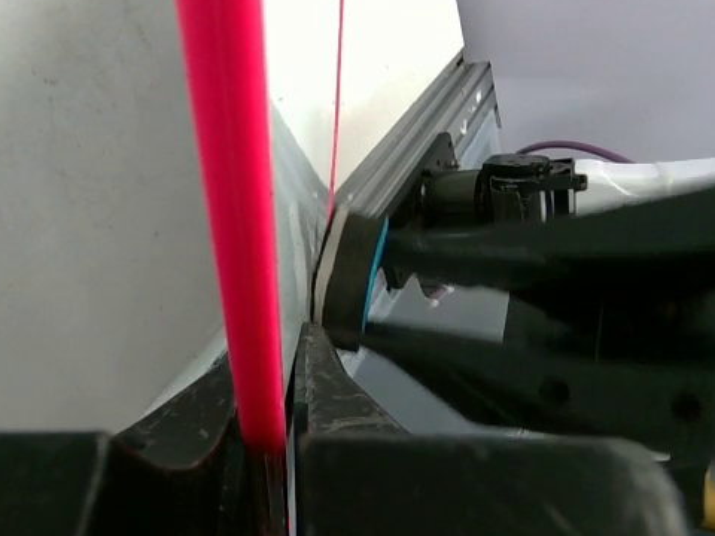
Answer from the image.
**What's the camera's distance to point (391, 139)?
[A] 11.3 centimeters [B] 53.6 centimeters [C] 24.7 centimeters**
B

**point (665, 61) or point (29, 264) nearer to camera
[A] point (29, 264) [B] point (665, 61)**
A

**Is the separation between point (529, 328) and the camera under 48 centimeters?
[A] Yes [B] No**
A

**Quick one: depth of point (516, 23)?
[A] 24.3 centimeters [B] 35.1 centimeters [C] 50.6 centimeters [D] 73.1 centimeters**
D

